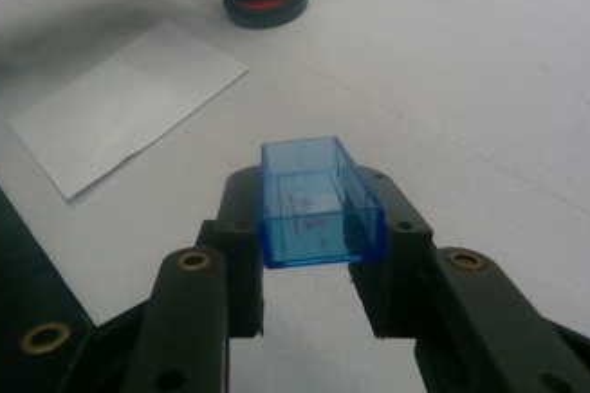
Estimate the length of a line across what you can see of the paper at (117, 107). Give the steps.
Physical size ≈ 14.5 cm
Endpoints: (37, 161), (209, 47)
Apparent size = √((209 − 37)² + (161 − 47)²) = 206 px
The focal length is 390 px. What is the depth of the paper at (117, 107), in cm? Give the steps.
Distance from the camera = focal length × physical size ÷ apparent size = 390 × 14.5 ÷ 206 = 27.5 cm
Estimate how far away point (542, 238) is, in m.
0.18
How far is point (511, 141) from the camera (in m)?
0.21
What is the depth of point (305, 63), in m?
0.28
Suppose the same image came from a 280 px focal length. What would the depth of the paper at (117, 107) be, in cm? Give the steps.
Distance from the camera = focal length × physical size ÷ apparent size = 280 × 14.5 ÷ 206 = 19.7 cm
